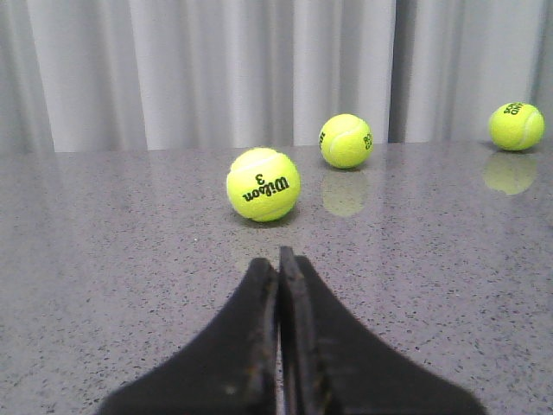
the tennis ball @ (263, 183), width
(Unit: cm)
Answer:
6.6 cm
